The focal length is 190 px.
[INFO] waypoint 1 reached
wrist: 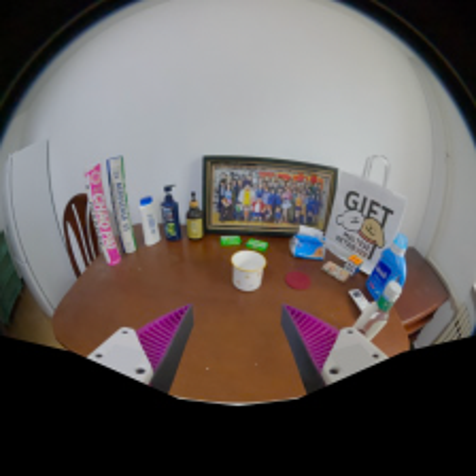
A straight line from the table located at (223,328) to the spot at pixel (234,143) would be 71 cm long.
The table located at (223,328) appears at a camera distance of 42 cm.
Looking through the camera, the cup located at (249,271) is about 49 cm away.
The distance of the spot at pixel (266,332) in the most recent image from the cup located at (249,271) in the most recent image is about 17 cm.
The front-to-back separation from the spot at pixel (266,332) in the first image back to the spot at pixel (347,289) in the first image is 13 cm.
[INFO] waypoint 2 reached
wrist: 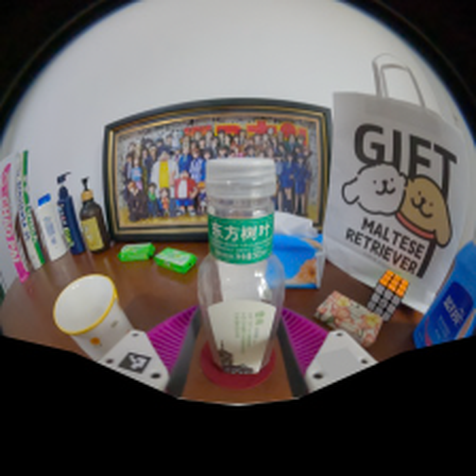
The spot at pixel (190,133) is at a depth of 38 cm.
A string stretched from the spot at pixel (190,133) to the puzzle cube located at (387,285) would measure 50 cm.
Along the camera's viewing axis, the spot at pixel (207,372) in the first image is 31 cm out.
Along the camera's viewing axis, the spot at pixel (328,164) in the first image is 77 cm out.
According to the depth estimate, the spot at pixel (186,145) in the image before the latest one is 74 cm from the camera.
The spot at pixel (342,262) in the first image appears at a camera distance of 68 cm.
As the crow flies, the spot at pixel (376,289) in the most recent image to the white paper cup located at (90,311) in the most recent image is 41 cm.
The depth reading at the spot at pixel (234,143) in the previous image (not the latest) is 74 cm.
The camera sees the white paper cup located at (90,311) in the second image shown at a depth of 17 cm.
